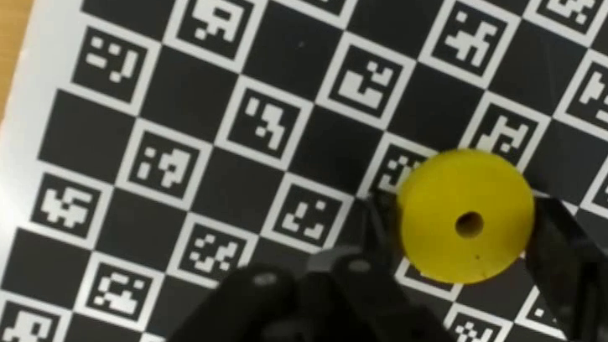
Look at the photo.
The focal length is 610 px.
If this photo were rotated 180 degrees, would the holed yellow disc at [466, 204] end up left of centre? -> yes
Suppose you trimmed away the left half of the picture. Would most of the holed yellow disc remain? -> yes
